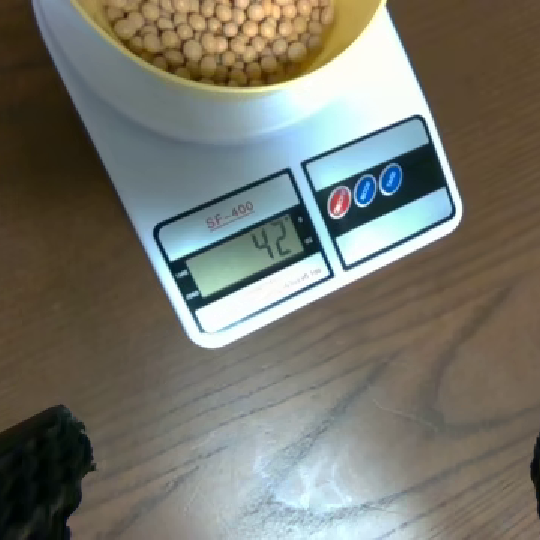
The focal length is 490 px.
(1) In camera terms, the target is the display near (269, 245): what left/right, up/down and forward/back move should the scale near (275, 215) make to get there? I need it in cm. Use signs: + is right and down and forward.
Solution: [-0.3, 1.4, 0.1]
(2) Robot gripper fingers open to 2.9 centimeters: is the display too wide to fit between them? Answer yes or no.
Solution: no
